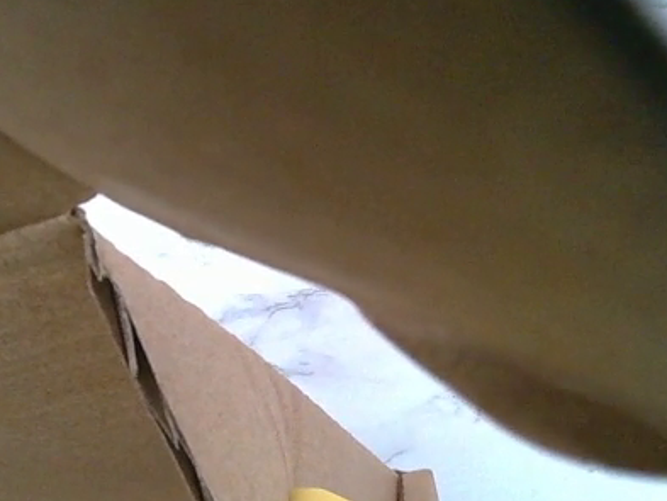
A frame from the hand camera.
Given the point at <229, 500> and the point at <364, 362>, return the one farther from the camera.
The point at <364, 362>
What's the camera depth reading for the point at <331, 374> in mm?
About 268 mm
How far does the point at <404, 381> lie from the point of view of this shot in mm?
About 257 mm
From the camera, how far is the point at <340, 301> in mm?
About 294 mm
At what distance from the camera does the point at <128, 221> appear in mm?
About 377 mm
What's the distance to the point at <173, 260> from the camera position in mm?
About 343 mm
